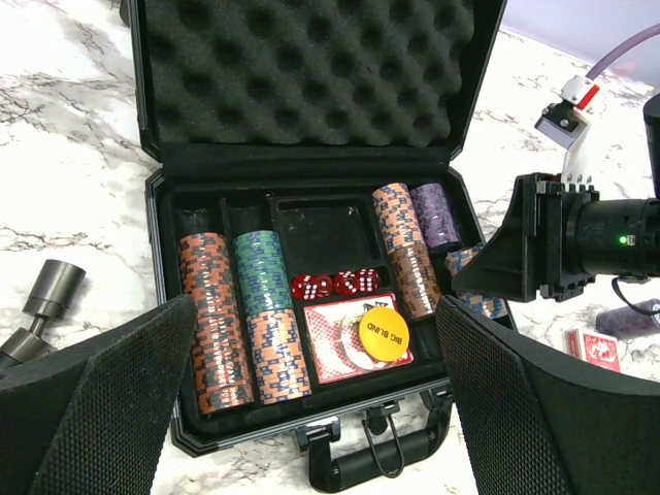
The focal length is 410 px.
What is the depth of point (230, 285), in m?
0.318
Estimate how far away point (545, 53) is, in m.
0.722
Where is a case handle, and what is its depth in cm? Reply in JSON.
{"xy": [384, 459], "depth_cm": 33.2}
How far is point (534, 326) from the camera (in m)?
0.476
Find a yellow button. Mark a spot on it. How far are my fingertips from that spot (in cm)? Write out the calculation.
Where the fingertips would meet: at (315, 303), depth ~ 14.9 cm
Yellow button: at (384, 332), depth ~ 35.1 cm
Ahead = object depth - fingertip depth = 35.1 - 14.9 = 20.2 cm
Right of the fingertips ~ 5.1 cm
Down from the fingertips ~ 5.1 cm
Straight-line distance = sqrt(ahead**2 + right**2 + down**2) = sqrt(20.2**2 + 5.1**2 + 5.1**2) = 21.4 cm
